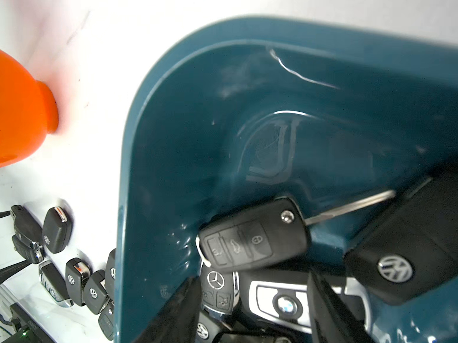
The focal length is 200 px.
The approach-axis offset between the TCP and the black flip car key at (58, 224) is 0.127 metres.
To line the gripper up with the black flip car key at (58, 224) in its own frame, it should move 0.239 metres to the left and 0.071 metres down.
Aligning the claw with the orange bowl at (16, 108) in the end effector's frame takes 0.203 metres to the left and 0.059 metres up.
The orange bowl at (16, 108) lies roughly 0.238 metres from the fingertips.
